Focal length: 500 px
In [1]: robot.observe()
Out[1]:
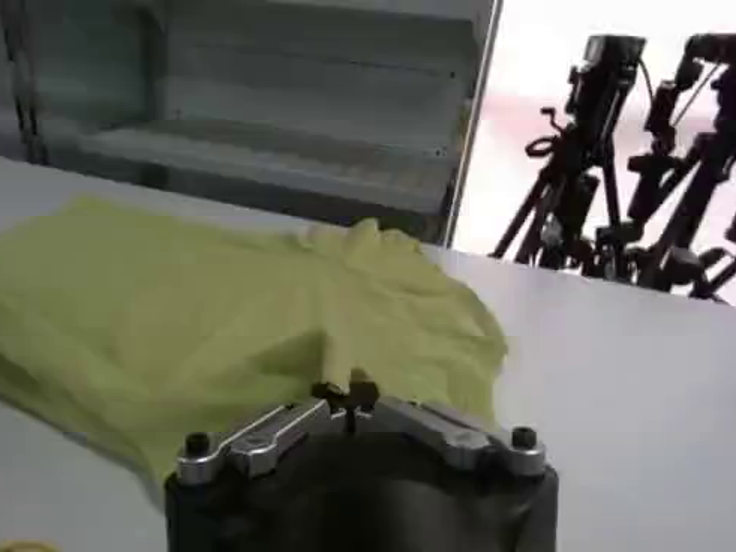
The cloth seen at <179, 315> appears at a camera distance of 15.7 inches.
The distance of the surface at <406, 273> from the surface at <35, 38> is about 41.4 inches.
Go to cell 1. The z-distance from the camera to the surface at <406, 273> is 20.6 inches.
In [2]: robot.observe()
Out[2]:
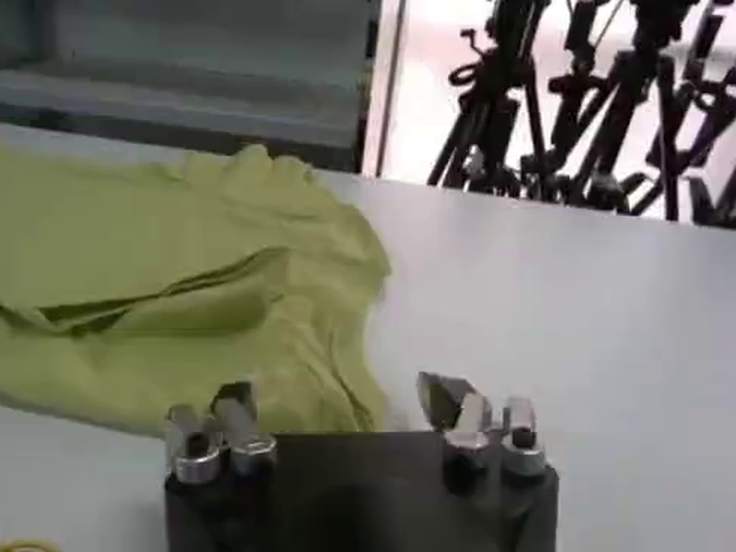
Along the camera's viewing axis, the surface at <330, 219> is 16.7 inches out.
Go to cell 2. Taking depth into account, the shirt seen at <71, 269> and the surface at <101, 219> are 3.1 inches apart.
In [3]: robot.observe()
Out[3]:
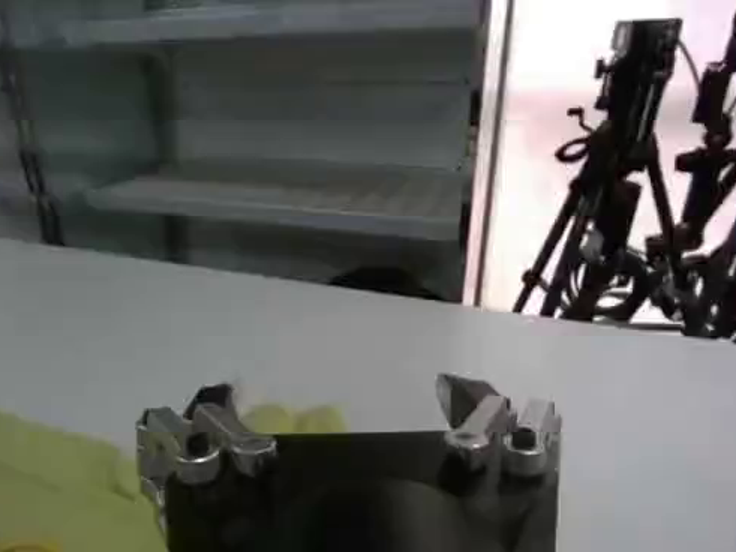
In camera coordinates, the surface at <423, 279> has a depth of 52.8 inches.
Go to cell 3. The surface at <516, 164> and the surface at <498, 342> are 34.9 inches apart.
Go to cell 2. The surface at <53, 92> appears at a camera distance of 39.4 inches.
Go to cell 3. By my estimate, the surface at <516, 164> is 48.7 inches from the camera.
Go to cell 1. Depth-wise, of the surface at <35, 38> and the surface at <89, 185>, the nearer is the surface at <89, 185>.
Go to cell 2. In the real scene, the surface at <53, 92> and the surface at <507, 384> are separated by 44.4 inches, point to point.
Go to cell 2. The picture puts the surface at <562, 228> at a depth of 18.6 inches.
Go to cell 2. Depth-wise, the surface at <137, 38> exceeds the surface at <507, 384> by 38.7 inches.
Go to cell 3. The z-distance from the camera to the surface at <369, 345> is 17.3 inches.
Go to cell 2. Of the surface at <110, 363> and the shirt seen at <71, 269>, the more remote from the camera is the shirt seen at <71, 269>.
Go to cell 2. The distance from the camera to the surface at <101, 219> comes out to 14.9 inches.
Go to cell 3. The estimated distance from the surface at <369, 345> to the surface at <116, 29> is 37.4 inches.
